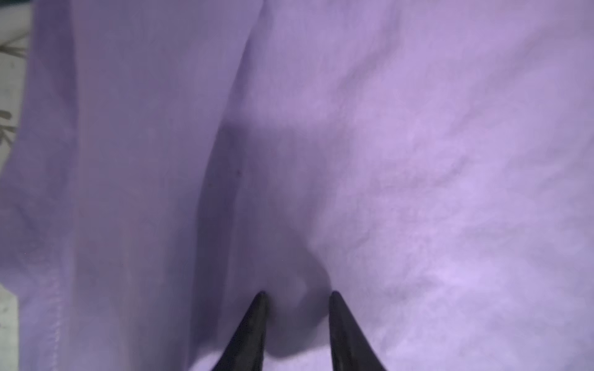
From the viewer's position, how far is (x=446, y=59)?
0.297 ft

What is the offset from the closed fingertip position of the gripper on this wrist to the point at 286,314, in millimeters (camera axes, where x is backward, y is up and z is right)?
(-2, -5, -4)

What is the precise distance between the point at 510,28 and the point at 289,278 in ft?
0.468

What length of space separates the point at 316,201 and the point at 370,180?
0.026 m

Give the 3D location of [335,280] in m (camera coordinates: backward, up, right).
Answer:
(-0.099, -0.043, 0.018)

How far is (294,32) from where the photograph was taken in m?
0.090

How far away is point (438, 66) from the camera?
0.297 feet

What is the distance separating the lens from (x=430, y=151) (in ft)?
0.307

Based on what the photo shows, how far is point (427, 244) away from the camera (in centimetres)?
9.8

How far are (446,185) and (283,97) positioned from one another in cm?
8.3

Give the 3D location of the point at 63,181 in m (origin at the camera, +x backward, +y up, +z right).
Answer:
(-0.091, 0.001, -0.102)

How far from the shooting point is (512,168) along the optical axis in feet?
0.309

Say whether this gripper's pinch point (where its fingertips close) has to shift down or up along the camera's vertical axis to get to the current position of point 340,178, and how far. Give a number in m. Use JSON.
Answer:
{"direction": "up", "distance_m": 0.054}

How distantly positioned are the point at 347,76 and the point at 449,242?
84 mm

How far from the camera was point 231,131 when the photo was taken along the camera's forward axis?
0.099 metres

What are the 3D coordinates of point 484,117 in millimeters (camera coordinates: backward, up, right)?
(-93, 29, 84)

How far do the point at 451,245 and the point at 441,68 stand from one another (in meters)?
0.074

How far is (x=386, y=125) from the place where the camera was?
94mm

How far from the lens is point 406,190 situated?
96 mm

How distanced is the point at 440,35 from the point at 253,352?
0.136m

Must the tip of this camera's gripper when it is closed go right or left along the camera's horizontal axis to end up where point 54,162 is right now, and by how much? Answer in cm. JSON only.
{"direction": "left", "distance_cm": 10.4}

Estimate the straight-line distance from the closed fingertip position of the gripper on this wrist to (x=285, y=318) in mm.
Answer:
8
